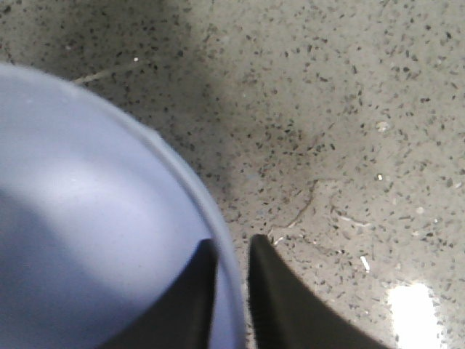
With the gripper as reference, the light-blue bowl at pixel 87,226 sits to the left.
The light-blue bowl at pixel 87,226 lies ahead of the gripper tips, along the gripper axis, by 5 centimetres.
